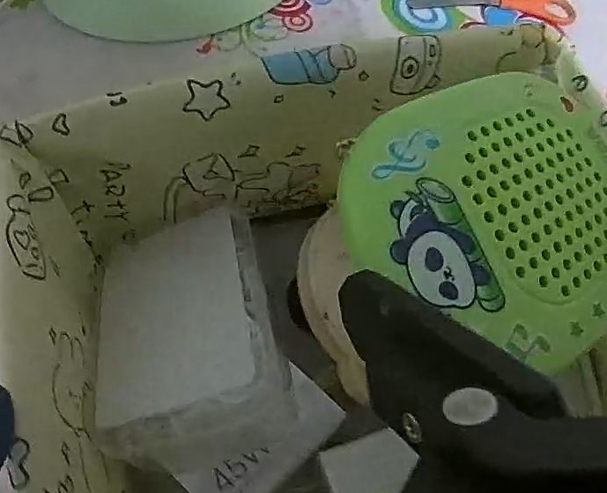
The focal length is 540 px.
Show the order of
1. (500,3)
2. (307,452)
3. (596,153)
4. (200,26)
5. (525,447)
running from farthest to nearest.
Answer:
1. (500,3)
2. (200,26)
3. (307,452)
4. (596,153)
5. (525,447)

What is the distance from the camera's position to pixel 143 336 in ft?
0.51

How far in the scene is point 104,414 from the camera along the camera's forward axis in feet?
0.47

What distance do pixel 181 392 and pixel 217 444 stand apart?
2.2cm

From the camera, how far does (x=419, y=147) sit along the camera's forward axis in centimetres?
12.1

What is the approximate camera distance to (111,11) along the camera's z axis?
0.27m

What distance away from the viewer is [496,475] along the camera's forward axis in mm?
57

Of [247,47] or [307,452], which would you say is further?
[247,47]

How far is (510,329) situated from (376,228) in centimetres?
3.7

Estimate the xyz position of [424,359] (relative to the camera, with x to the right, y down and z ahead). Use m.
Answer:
(0.019, 0.018, 0.083)

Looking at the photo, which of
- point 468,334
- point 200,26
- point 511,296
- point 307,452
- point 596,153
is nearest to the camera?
point 468,334

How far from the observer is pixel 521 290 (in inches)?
4.47

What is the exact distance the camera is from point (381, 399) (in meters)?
0.08

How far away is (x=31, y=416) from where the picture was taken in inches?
4.38

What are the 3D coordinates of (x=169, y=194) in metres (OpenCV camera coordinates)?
(-0.044, -0.017, 0.176)

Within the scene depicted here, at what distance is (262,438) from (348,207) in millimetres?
82

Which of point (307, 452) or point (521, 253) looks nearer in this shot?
point (521, 253)

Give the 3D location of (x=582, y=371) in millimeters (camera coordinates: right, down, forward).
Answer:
(103, 45, 175)

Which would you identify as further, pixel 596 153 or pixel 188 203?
pixel 188 203

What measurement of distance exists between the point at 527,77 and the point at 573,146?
2.3 cm

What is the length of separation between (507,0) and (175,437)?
1.078 feet

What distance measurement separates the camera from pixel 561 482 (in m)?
0.05

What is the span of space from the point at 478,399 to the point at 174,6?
27.0 centimetres
